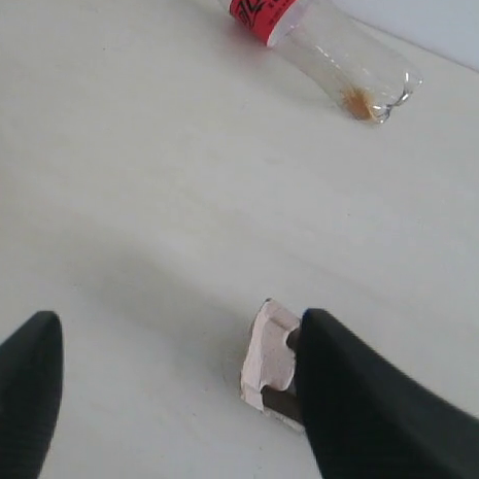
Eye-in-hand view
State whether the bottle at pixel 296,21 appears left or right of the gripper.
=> right
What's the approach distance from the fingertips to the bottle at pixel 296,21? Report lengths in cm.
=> 40.6
